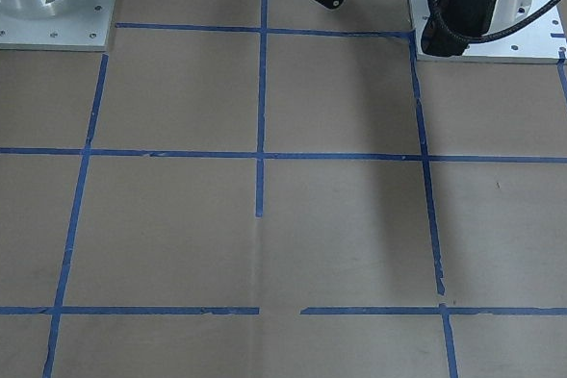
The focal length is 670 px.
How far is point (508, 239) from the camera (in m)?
0.918
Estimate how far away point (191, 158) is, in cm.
95.8
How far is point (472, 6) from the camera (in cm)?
48.1
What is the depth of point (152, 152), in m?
0.960
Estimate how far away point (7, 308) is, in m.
0.837
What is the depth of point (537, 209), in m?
0.947
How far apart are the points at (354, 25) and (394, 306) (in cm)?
48.9
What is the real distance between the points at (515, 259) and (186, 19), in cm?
63.8
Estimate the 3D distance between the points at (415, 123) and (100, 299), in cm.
51.5
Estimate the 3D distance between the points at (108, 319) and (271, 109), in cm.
38.9
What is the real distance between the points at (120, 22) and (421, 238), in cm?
59.8
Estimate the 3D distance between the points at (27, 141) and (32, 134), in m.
0.017
